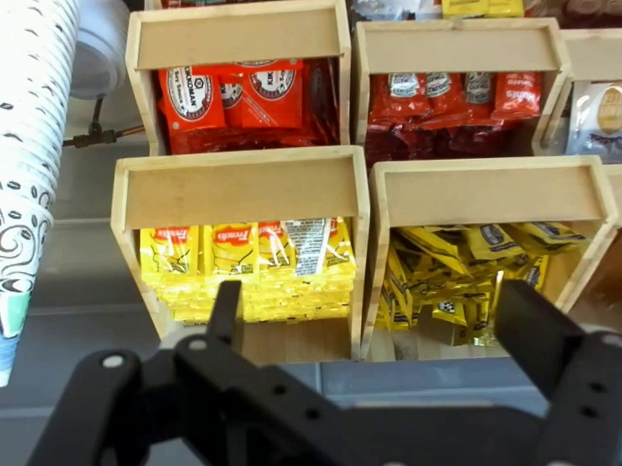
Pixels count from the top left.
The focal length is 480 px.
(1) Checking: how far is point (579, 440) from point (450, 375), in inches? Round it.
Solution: 17
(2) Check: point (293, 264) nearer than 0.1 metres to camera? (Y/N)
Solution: N
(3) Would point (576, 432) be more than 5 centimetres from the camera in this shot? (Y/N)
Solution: Y
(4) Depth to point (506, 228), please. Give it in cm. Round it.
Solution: 34
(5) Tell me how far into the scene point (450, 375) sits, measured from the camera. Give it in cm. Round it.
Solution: 49
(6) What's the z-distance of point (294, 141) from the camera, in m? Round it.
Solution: 0.39
